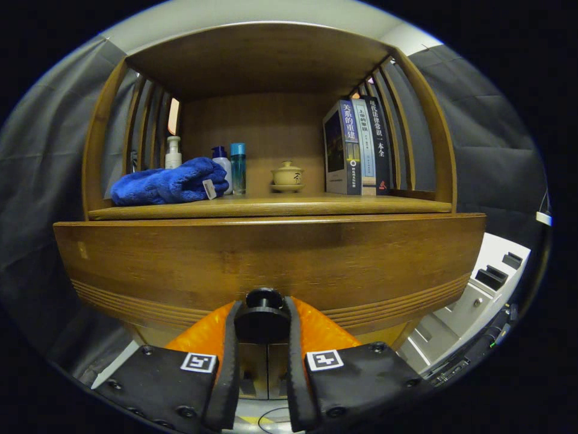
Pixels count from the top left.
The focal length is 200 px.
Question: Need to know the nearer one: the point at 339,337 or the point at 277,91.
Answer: The point at 339,337

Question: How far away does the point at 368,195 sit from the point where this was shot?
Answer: Roughly 39.1 centimeters

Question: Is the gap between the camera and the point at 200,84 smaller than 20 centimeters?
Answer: No

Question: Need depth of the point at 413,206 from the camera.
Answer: Roughly 22.0 centimeters

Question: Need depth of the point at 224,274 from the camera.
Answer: Roughly 15.2 centimeters

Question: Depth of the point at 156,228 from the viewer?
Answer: Roughly 14.6 centimeters

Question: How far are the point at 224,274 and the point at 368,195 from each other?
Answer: Roughly 34.3 centimeters

